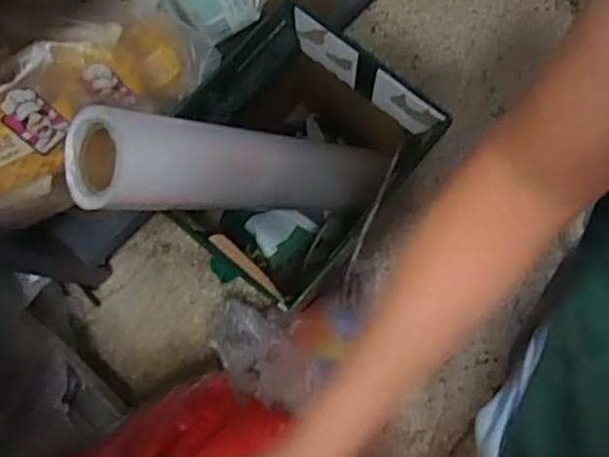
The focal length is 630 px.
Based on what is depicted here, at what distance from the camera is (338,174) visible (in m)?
0.607

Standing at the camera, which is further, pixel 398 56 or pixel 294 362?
pixel 398 56

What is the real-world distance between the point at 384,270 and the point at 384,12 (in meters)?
0.336

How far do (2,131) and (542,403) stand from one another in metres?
0.439

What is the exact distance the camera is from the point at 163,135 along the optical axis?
45.2 centimetres

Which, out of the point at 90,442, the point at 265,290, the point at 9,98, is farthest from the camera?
the point at 90,442

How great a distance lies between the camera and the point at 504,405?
1.699 feet

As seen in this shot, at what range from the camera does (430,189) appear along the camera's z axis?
2.533 feet

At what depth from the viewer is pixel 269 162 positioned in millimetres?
535

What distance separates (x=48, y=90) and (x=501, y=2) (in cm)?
60.0

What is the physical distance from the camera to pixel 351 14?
0.783m

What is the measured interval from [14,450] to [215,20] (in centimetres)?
40.2

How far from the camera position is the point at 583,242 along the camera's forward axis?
0.473 meters

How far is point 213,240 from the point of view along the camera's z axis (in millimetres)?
505

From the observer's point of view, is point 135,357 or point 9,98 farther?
point 135,357

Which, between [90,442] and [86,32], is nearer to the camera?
[86,32]

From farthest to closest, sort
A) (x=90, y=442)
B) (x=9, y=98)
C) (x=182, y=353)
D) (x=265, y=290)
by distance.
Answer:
(x=182, y=353) > (x=90, y=442) > (x=265, y=290) > (x=9, y=98)

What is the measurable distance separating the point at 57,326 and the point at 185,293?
143mm

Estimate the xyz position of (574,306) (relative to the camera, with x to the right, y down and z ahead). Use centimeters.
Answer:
(20.8, 6.0, 47.9)

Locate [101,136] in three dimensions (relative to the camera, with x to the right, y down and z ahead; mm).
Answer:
(-141, -65, 451)

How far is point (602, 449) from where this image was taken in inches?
17.91

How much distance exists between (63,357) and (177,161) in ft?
0.984

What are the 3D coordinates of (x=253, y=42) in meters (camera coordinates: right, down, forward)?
(-0.042, -0.156, 0.527)
